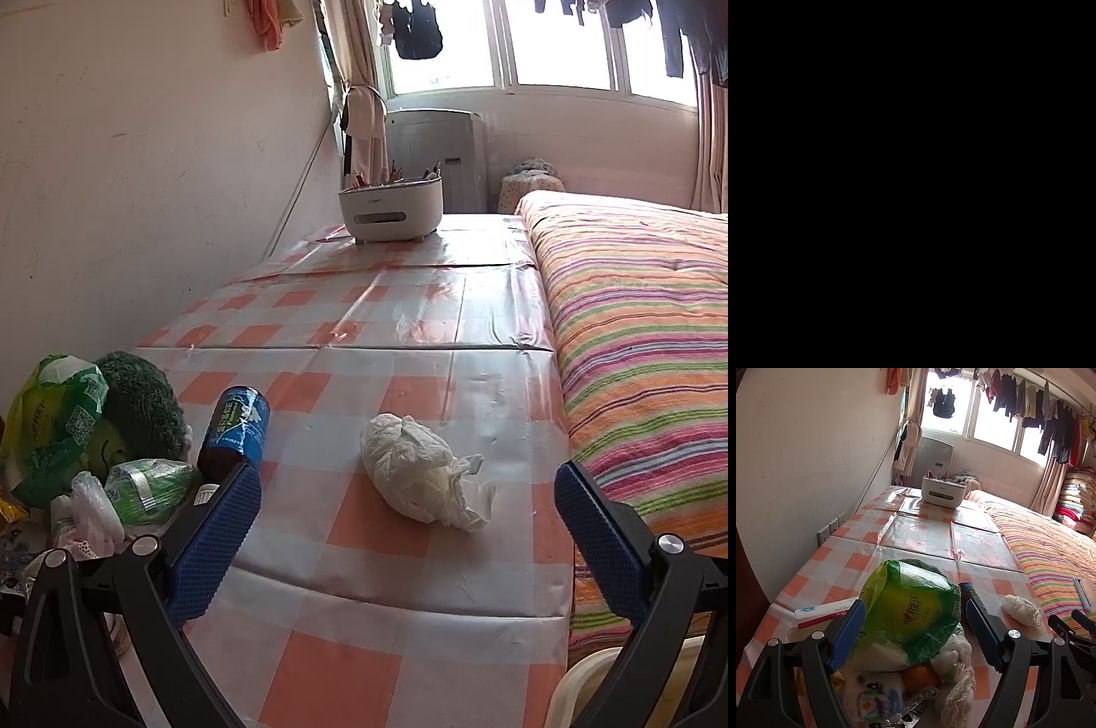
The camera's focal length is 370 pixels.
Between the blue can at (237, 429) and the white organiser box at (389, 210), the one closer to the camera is the blue can.
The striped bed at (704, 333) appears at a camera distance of 10.3 inches.
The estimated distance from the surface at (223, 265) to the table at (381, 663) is 38.3 inches.
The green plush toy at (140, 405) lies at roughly 9.0 inches from the camera.
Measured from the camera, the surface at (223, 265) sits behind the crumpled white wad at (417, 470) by 29.2 inches.
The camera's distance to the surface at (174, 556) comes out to 2.6 inches.
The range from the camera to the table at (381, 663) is 4.9 inches.
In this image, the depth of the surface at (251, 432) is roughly 9.4 inches.
